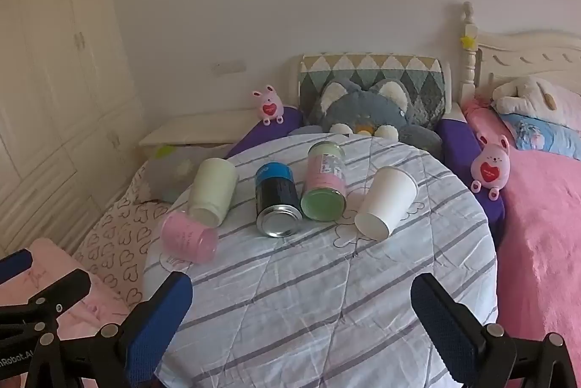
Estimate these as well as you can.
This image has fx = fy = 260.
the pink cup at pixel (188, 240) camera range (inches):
13.0
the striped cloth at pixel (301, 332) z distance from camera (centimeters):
26.2
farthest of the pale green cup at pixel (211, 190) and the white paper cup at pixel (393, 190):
pale green cup
